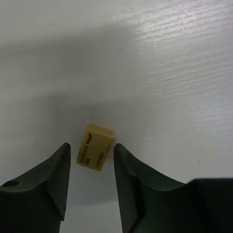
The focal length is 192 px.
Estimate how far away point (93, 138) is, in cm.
14.3
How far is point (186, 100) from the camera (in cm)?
13.7
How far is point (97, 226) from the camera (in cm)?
18.7
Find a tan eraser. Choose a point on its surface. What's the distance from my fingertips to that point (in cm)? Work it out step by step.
Where the fingertips would meet: pixel (91, 148), depth: about 14.9 cm
Tan eraser: pixel (94, 148), depth: about 14.5 cm
Ahead = object depth - fingertip depth = 14.5 - 14.9 = -0.4 cm
Right of the fingertips: about 0.2 cm
Down from the fingertips: about 0.0 cm
Total distance = sqrt(ahead^2 + right^2 + down^2) = sqrt((-0.4)^2 + 0.2^2 + 0.0^2) = 0.4 cm
